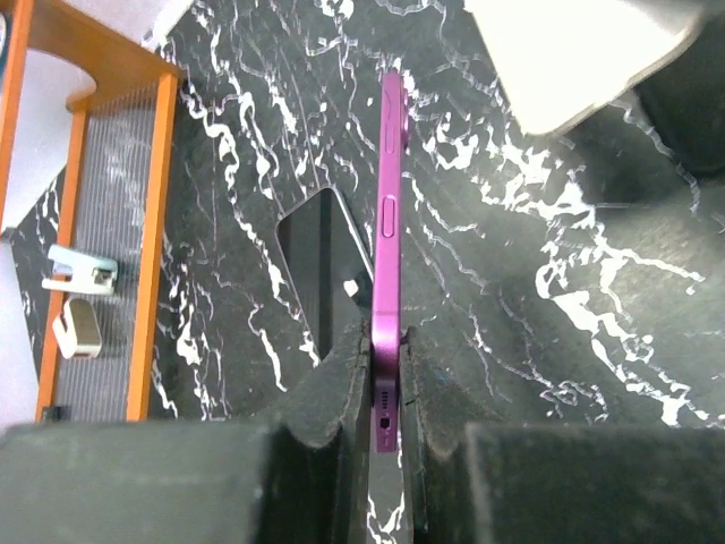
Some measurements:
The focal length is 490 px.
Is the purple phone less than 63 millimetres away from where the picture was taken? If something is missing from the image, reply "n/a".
no
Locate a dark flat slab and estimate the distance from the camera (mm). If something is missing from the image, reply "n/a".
320,266, 403 millimetres
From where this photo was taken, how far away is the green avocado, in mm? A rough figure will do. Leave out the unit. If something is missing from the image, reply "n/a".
n/a
